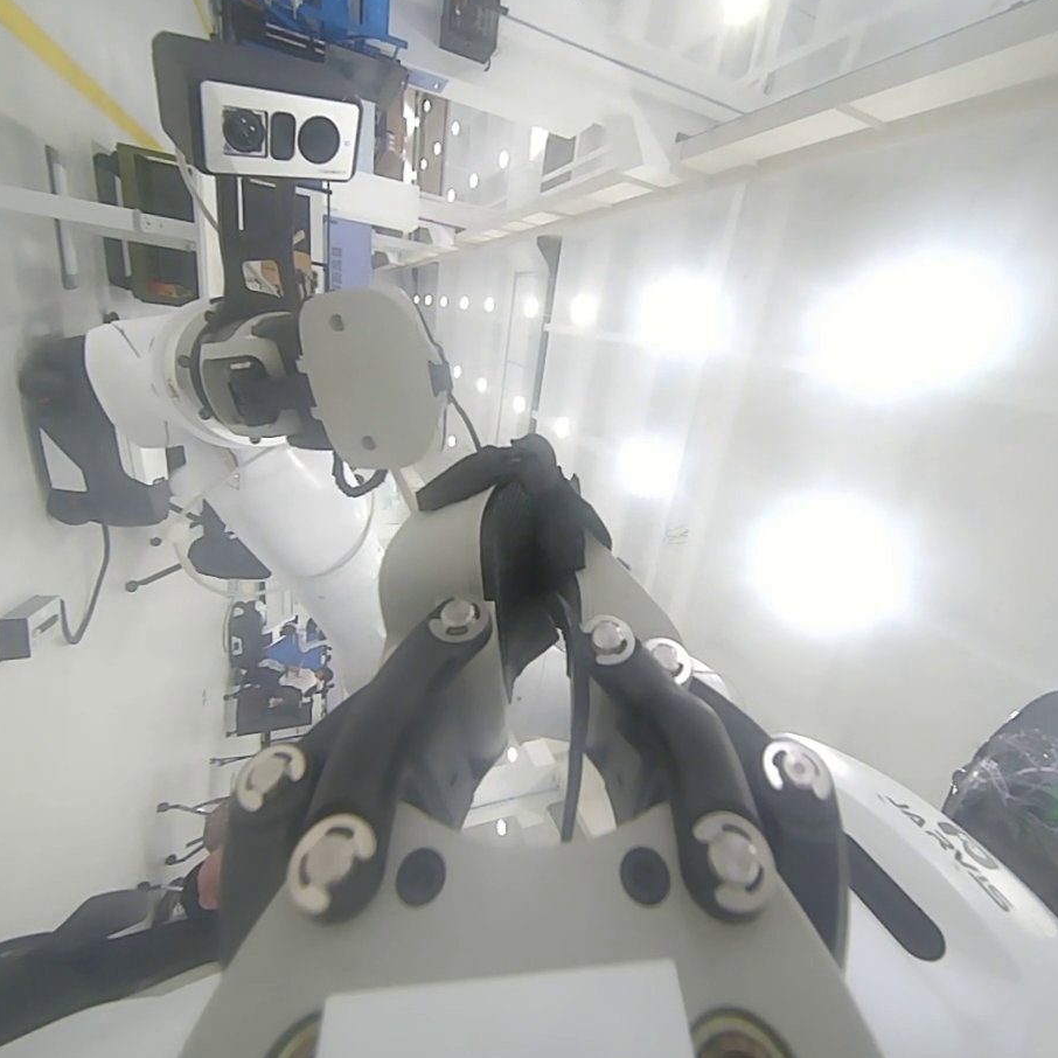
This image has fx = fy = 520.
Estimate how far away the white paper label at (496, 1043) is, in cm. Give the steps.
True span ≈ 3.5 cm
Edge pixels: (319, 1043), (690, 1043)
Span in pixels = 690 - 319 = 371 px
Depth = focal length * true span / span in pixels = 520 * 3.5 / 371 = 4.9 cm
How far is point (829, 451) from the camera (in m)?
4.670
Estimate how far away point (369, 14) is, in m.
4.511
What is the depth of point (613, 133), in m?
5.773
